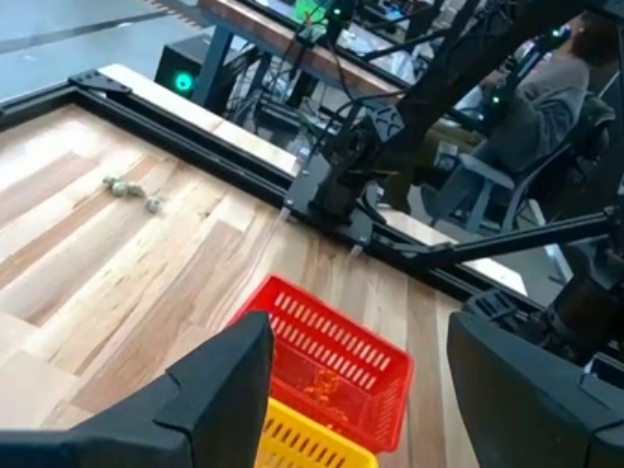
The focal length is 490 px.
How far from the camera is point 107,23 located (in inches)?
136.55

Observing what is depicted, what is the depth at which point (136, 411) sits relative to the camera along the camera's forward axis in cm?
6.2

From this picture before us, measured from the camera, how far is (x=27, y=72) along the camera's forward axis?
8.104ft

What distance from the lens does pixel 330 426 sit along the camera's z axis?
1.139 ft

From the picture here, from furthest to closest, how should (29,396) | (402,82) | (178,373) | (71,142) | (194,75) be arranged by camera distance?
(194,75)
(402,82)
(71,142)
(29,396)
(178,373)

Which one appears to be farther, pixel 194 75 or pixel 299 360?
pixel 194 75

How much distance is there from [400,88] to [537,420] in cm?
174.5

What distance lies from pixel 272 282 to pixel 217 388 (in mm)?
378

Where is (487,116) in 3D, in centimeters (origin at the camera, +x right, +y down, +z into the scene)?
(63.8, -42.4, 176.5)

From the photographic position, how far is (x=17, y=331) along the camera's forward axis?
1.167 feet

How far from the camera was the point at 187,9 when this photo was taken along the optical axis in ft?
14.757

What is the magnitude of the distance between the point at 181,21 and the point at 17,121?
408.3 cm

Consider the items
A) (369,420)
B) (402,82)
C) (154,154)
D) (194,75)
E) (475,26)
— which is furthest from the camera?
(194,75)

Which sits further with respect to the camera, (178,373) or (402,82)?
(402,82)

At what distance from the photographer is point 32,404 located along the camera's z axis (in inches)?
12.54

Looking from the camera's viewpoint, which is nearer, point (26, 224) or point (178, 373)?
point (178, 373)

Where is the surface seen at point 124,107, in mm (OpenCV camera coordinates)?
(-251, -168, 660)

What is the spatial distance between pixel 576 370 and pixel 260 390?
5.5 cm

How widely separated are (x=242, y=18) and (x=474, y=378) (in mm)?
1652

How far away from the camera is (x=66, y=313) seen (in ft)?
1.267

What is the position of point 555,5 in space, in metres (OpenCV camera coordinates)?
(0.220, -0.206, 0.438)

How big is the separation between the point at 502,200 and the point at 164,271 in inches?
69.96

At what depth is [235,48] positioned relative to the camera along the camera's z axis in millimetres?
2189
